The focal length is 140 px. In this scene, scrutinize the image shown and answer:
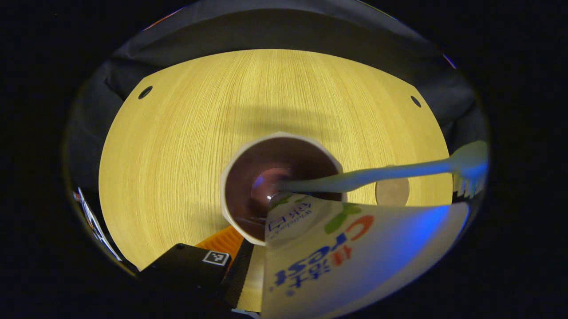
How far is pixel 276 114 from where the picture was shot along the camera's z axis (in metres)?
0.213

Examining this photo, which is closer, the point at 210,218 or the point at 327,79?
the point at 210,218

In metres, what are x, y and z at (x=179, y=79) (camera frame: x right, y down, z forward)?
(-0.256, -0.232, 0.222)

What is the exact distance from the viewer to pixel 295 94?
0.226 meters

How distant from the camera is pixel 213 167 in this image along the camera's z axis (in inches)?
7.09

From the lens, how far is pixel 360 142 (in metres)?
0.211

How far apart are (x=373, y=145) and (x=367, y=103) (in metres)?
0.115

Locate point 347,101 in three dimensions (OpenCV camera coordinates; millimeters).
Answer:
(125, -132, 232)

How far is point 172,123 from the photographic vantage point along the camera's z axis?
191mm

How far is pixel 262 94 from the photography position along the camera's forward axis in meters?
0.219

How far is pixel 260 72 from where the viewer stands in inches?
9.30

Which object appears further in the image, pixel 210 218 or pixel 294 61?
pixel 294 61

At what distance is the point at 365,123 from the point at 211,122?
26.8 cm

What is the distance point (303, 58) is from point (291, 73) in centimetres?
9.8

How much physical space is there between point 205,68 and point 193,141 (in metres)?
0.232

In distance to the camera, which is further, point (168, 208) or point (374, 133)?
point (374, 133)

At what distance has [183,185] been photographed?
0.168 meters

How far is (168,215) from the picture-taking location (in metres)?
0.155

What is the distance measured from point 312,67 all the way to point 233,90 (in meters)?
0.191

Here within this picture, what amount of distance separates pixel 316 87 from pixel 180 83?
1.018 feet

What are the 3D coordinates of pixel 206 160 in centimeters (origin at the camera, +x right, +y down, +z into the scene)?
(-10.9, -0.3, 18.1)
